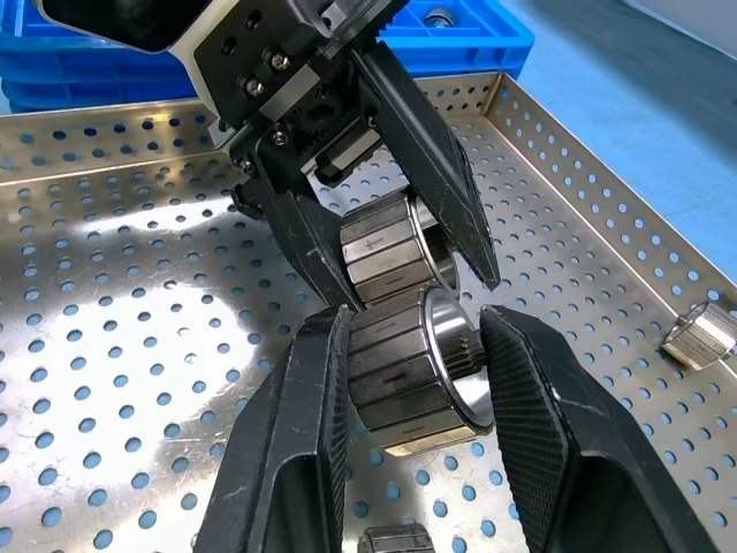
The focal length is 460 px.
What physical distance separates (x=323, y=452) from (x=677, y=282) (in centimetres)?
27.5

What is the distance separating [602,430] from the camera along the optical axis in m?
0.062

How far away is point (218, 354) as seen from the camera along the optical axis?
0.199 m

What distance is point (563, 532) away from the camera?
0.211 feet

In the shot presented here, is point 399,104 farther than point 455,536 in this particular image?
No

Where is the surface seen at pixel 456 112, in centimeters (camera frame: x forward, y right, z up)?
(35.4, 7.2, 12.9)

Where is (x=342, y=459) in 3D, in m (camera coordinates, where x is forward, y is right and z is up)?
(0.076, -0.004, -0.030)

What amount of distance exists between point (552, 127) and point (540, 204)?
6.0 centimetres

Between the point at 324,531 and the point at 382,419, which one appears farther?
the point at 382,419

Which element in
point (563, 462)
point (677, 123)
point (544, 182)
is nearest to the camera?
point (563, 462)

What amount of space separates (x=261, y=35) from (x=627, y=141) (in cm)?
35.1

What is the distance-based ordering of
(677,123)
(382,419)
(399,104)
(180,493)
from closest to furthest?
(382,419) → (399,104) → (180,493) → (677,123)

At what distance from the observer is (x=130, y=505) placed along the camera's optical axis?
158 millimetres

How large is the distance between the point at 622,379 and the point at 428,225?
167 millimetres

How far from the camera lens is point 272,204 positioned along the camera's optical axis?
136mm

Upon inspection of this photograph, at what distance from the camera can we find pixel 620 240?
0.934 feet

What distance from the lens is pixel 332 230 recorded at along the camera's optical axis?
142 millimetres

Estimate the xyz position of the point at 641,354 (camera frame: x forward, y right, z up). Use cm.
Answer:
(24.0, 14.7, -4.1)

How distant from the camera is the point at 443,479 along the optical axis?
18.0 centimetres

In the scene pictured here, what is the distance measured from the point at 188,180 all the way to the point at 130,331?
10.0cm

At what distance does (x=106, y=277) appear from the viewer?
0.701 ft

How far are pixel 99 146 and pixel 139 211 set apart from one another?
0.151 ft

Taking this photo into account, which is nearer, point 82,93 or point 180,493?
point 180,493
